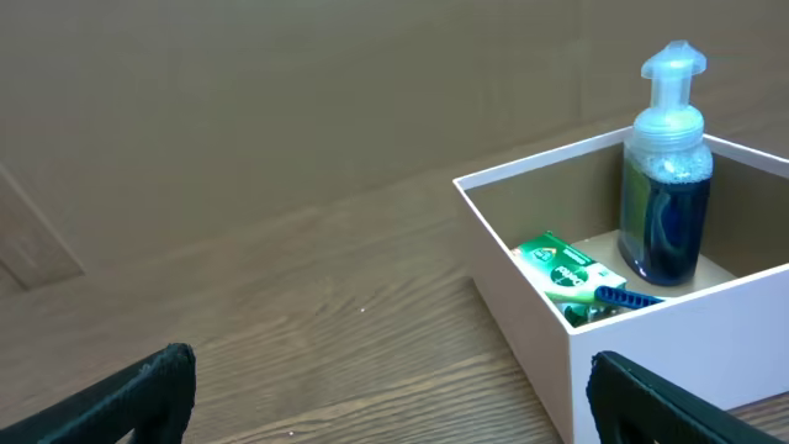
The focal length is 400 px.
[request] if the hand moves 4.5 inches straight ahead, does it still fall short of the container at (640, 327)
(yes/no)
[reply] No
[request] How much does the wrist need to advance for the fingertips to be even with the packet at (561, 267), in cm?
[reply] Still 20.0 centimeters.
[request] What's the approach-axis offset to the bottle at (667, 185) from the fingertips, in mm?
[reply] It's 184 millimeters.
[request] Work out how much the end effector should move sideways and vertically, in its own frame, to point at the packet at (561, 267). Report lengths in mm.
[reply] The alignment correction needed for the packet at (561, 267) in the gripper frame is 132 millimeters to the right and 99 millimeters down.
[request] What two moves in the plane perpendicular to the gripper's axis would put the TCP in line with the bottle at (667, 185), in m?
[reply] In gripper coordinates, pointing the fingers straight at the bottle at (667, 185) calls for a shift of 0.186 meters to the right and 0.024 meters down.
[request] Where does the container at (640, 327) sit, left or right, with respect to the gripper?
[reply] Easy: right.
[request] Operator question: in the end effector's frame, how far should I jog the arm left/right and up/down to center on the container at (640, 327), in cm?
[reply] The in-plane displacement from the gripper axis to the container at (640, 327) amounts to 10.9 centimeters to the right and 4.7 centimeters down.
